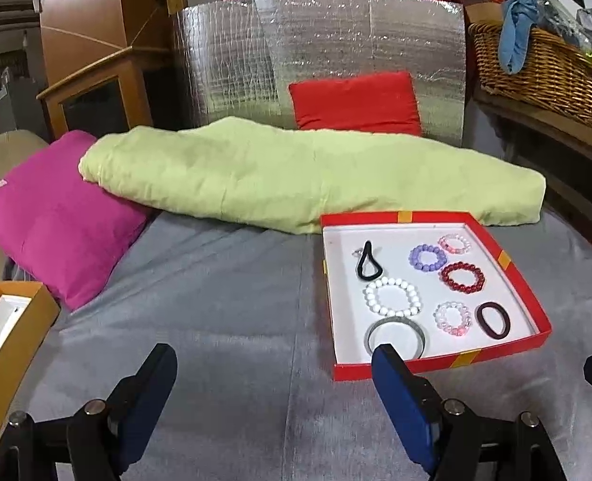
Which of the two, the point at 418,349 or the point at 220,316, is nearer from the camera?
the point at 418,349

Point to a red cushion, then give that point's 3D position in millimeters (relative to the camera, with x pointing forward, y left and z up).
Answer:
(356, 102), at (850, -198, 442)

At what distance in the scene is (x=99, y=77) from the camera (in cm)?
66.6

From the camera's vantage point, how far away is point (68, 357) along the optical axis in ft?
0.91

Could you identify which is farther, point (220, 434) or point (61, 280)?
point (61, 280)

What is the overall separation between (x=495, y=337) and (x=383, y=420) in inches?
6.42

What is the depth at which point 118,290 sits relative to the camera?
366mm

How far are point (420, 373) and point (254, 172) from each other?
0.37 meters

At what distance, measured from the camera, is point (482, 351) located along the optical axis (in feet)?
0.76

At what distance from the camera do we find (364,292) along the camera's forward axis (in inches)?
13.69

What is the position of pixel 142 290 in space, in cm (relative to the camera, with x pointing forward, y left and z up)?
(37.0, 21.7, -6.8)

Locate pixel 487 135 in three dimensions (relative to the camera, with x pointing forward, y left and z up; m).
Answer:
(0.931, -0.763, 0.433)

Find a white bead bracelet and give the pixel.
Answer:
(392, 296)

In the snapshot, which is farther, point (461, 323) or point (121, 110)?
point (121, 110)

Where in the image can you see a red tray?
[516, 286]

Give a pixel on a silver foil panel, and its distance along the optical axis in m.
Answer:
[320, 52], 0.834 m

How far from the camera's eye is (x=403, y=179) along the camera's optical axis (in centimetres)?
48.8

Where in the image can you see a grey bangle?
[396,335]

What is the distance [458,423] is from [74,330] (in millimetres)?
444

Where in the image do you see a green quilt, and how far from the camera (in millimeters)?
[296, 176], 457 millimeters

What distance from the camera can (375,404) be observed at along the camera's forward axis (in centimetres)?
22.8

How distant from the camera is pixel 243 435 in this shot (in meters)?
0.21

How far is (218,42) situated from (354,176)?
2.484 ft
